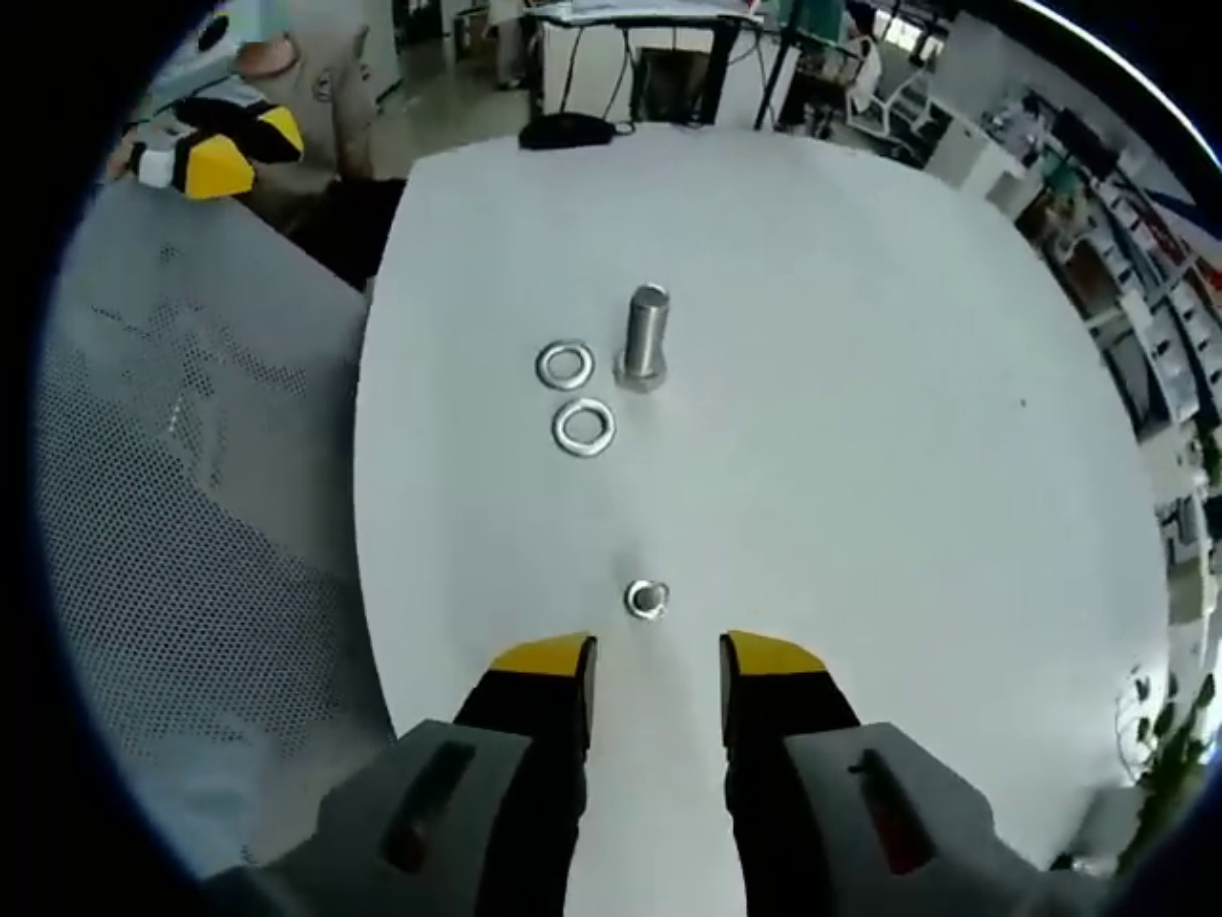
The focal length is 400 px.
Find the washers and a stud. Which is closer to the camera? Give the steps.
Washers: at (566, 362), depth ≈ 25.5 cm
Stud: at (646, 335), depth ≈ 20.7 cm
Comparison: 20.7 < 25.5
Closer to the camera: stud
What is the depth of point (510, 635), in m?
0.192
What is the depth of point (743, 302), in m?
0.289
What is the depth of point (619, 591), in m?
0.206
